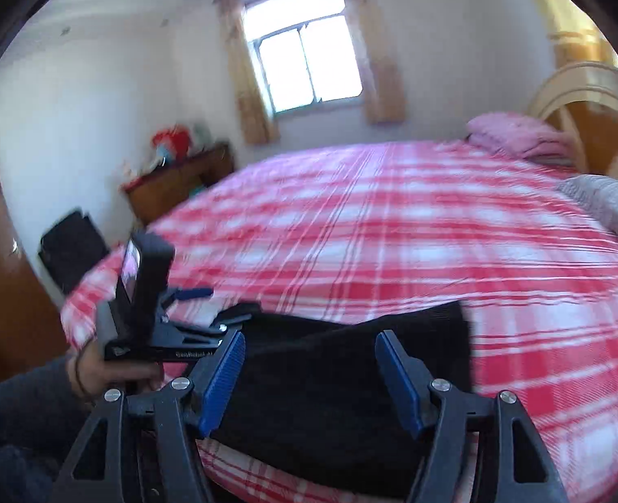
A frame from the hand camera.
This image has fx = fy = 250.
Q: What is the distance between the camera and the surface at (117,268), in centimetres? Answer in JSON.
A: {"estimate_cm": 56.3}
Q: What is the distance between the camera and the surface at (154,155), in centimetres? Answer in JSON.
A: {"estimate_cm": 214.9}
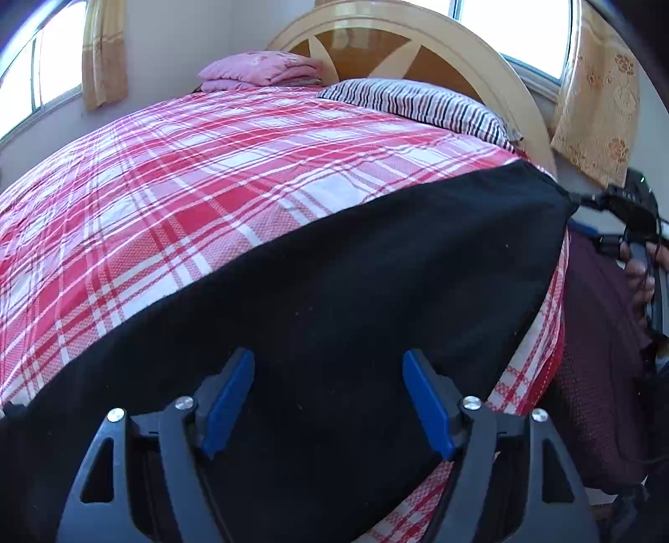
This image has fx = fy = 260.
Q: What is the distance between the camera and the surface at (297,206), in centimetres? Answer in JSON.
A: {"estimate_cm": 18.2}
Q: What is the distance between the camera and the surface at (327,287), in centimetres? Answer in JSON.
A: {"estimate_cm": 13.1}
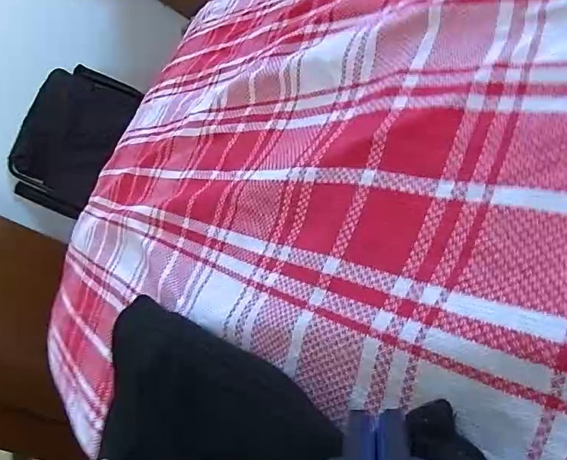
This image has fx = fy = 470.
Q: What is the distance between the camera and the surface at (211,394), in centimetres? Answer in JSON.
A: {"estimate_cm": 18.0}
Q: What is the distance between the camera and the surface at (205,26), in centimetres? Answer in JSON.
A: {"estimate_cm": 52.9}
